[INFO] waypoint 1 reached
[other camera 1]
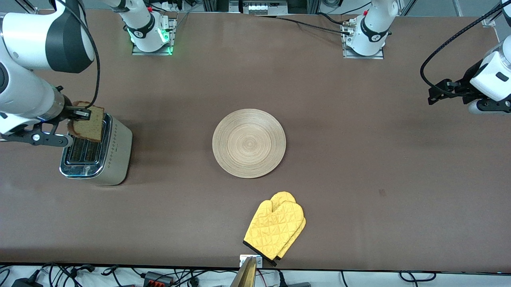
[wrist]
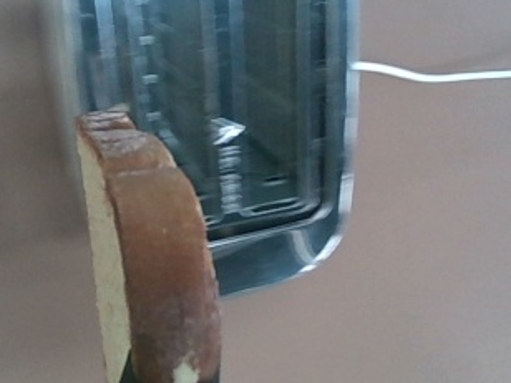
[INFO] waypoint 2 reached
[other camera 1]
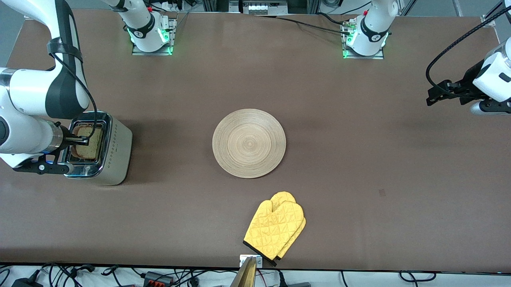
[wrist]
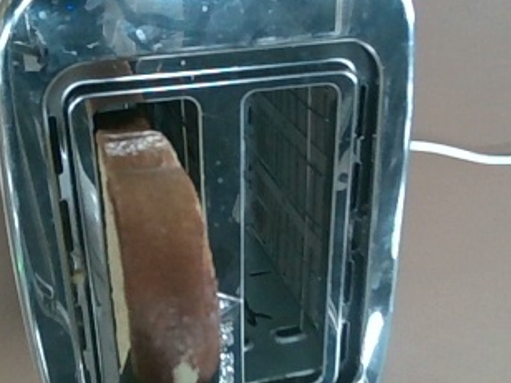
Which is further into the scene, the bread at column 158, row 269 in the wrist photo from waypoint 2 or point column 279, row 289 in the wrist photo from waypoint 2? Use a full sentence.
Ranking the bread at column 158, row 269 in the wrist photo from waypoint 2 and point column 279, row 289 in the wrist photo from waypoint 2 by depth, the farther comes out as point column 279, row 289 in the wrist photo from waypoint 2.
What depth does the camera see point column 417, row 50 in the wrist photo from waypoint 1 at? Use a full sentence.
From the lens, point column 417, row 50 in the wrist photo from waypoint 1 is about 586 mm away.
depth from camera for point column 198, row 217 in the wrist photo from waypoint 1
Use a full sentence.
Point column 198, row 217 in the wrist photo from waypoint 1 sits 143 mm from the camera.
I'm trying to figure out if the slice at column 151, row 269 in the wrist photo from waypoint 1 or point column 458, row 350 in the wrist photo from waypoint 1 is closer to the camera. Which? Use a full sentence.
Between the slice at column 151, row 269 in the wrist photo from waypoint 1 and point column 458, row 350 in the wrist photo from waypoint 1, the one closer to the camera is the slice at column 151, row 269 in the wrist photo from waypoint 1.
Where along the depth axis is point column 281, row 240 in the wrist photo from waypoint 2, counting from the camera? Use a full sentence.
From the lens, point column 281, row 240 in the wrist photo from waypoint 2 is about 290 mm away.
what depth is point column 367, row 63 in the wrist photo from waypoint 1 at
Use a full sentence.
The z-distance from the camera to point column 367, row 63 in the wrist photo from waypoint 1 is 572 mm.
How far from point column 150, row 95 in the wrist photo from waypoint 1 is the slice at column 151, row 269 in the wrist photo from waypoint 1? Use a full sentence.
The actual distance between the slice at column 151, row 269 in the wrist photo from waypoint 1 and point column 150, row 95 in the wrist photo from waypoint 1 is close to 200 mm.
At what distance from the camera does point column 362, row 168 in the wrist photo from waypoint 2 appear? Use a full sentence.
Point column 362, row 168 in the wrist photo from waypoint 2 sits 255 mm from the camera.
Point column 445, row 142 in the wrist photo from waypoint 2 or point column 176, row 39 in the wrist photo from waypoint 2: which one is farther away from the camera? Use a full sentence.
Between point column 445, row 142 in the wrist photo from waypoint 2 and point column 176, row 39 in the wrist photo from waypoint 2, the more distant from the lens is point column 445, row 142 in the wrist photo from waypoint 2.
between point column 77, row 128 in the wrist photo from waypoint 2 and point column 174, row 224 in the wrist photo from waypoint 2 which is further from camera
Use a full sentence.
Looking at point column 77, row 128 in the wrist photo from waypoint 2 and point column 174, row 224 in the wrist photo from waypoint 2, the one further back is point column 77, row 128 in the wrist photo from waypoint 2.
